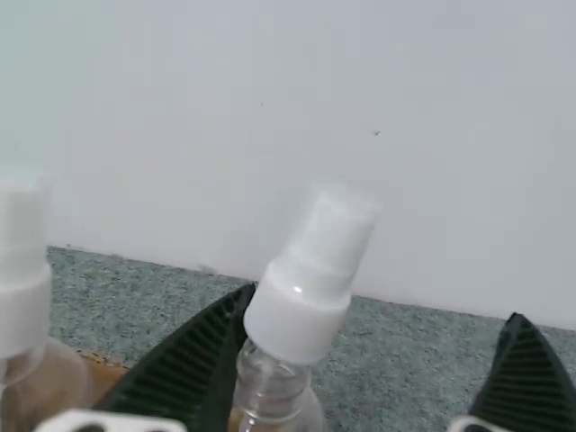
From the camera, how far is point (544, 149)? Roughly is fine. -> approximately 27 cm
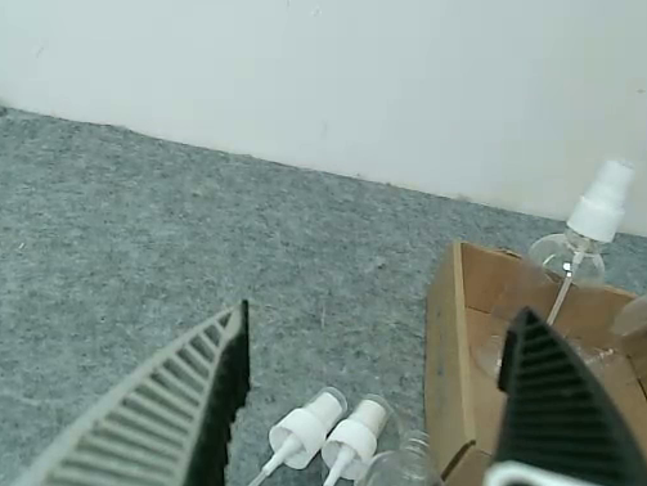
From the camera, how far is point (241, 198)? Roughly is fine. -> approximately 54 cm
